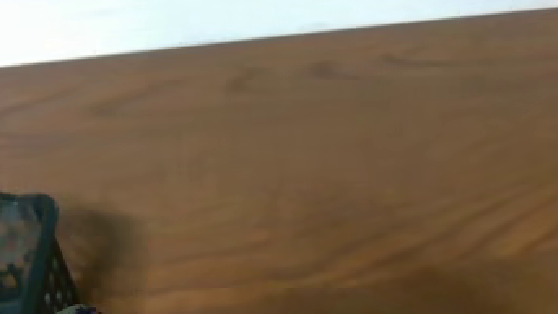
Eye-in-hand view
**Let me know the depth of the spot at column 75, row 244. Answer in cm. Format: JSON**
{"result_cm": 41.5}

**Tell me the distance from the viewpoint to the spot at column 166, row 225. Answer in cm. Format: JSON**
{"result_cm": 42.1}

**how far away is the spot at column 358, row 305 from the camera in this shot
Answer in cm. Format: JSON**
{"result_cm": 35.1}

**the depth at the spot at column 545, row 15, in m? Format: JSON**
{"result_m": 0.612}

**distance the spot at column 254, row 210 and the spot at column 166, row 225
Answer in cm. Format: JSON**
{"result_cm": 6.8}

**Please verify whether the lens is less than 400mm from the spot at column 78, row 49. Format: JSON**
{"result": false}

